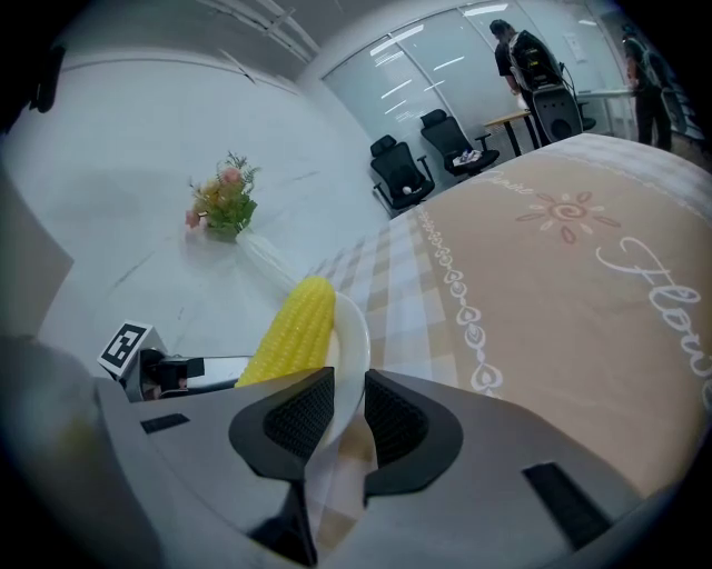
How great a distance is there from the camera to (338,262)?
409 mm

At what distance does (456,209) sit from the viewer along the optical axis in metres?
0.241

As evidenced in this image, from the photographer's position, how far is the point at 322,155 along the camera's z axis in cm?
103.8

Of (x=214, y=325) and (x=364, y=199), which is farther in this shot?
(x=364, y=199)

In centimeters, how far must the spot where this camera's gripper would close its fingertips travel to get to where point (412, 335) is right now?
6.7

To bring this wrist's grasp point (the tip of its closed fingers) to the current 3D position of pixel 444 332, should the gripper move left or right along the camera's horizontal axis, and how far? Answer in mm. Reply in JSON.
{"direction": "right", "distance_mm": 78}

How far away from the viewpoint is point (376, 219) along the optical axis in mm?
1425

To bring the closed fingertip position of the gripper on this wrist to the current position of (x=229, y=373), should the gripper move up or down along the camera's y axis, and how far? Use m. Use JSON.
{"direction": "down", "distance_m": 0.031}

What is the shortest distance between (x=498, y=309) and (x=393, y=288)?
0.119m

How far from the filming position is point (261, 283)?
403mm

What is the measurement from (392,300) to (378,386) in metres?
0.114

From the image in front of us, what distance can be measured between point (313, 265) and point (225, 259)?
290 millimetres

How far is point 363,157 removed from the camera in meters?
1.928

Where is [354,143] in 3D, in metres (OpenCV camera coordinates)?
(0.006, -1.857, 1.855)

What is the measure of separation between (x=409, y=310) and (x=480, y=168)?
217.2 centimetres

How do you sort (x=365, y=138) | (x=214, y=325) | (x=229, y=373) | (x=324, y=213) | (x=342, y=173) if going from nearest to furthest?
(x=229, y=373) → (x=214, y=325) → (x=324, y=213) → (x=342, y=173) → (x=365, y=138)

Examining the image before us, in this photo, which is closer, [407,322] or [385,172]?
[407,322]

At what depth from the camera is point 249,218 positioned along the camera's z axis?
322 millimetres

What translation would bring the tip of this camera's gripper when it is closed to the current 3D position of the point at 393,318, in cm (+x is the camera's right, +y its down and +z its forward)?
(4.7, -1.8, 6.2)

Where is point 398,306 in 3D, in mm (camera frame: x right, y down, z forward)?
(48, 23, 176)

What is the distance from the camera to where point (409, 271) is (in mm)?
206

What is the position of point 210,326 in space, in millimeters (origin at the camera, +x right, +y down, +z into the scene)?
(-285, 84, 273)

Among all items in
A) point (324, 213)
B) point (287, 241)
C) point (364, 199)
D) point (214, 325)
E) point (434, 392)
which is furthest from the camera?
point (364, 199)

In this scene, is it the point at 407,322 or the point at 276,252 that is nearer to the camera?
the point at 407,322

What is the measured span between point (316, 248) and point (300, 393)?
0.600 metres

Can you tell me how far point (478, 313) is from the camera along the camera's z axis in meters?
0.111

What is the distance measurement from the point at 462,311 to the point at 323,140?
1694mm
